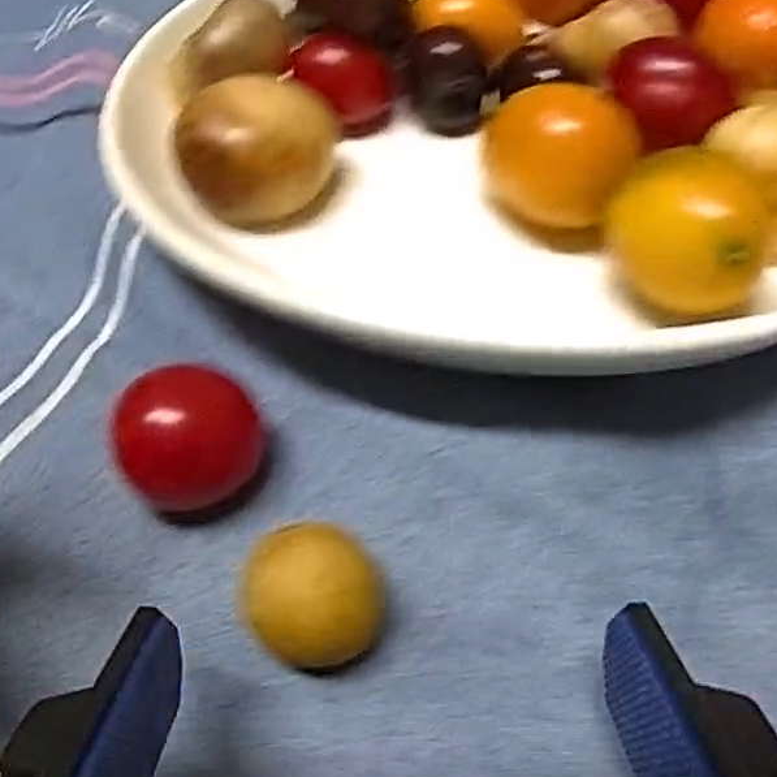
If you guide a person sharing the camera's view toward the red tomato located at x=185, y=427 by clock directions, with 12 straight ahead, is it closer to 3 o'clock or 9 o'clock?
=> 9 o'clock
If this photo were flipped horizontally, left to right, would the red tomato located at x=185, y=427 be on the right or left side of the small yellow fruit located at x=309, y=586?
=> right
